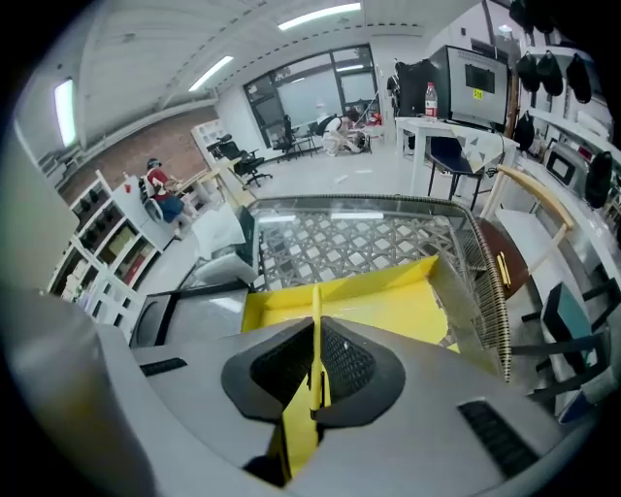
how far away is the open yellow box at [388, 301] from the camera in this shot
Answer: Roughly 17 centimeters.
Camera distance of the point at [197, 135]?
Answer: Roughly 266 centimeters.
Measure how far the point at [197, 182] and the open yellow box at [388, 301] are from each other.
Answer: Roughly 431 centimeters.
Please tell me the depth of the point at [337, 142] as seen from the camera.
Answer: Roughly 260 centimeters.
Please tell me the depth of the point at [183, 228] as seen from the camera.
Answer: Roughly 245 centimeters.
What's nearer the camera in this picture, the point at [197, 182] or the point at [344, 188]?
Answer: The point at [344, 188].
